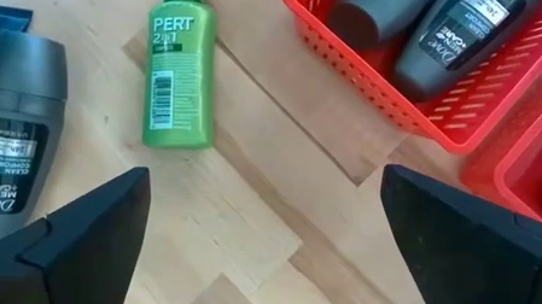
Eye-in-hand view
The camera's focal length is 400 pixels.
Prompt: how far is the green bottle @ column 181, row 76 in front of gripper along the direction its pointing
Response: The green bottle @ column 181, row 76: 10.6cm.

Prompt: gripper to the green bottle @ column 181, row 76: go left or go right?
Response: It's left for the green bottle @ column 181, row 76.

